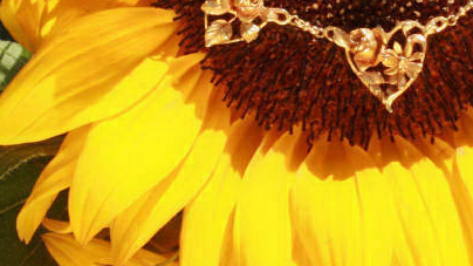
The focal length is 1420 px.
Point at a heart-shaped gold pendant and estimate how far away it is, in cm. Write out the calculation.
Pixel: (386, 58)
Edges: (348, 62), (427, 49)
Size in pixels = sqrt((427 - 348)**2 + (62 - 49)**2) = 80 px
True size ~ 2.0 cm
Depth = focal length * true size / size in pixels = 1420 * 2.0 / 80 = 35.5 cm
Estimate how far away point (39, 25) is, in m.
0.352
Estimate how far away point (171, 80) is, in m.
0.365
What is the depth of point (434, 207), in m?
0.364
